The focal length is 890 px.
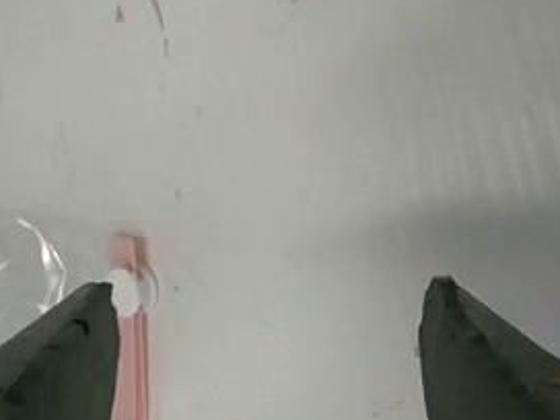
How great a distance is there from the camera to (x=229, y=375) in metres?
0.261

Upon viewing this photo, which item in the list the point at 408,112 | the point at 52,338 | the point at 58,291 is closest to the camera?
the point at 52,338

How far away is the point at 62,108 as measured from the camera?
0.990ft

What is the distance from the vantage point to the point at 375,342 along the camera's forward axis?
0.732ft

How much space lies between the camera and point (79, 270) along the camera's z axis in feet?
1.005

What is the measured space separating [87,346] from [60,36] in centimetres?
19.5

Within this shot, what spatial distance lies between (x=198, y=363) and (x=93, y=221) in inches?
2.49

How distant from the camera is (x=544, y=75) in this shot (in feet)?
0.605

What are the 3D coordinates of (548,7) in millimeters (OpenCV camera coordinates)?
(54, -42, 182)

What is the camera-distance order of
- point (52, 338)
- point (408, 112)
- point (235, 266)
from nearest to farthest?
point (52, 338), point (408, 112), point (235, 266)

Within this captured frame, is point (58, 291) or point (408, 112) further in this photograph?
point (58, 291)

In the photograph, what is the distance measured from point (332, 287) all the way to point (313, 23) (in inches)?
2.64

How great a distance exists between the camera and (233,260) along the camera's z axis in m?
0.254

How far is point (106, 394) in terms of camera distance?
140mm

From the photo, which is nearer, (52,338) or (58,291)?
(52,338)

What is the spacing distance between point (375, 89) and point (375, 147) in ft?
0.045

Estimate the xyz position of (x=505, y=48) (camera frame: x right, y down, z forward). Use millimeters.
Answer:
(47, -35, 189)

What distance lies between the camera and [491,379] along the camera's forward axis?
10.2 cm

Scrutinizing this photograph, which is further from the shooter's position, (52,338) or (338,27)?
(338,27)

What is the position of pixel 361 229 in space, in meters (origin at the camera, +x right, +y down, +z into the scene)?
(0.019, 0.004, 0.221)

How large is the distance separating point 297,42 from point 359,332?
7.6cm

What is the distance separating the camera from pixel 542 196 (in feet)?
0.616

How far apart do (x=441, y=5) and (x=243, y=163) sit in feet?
0.242
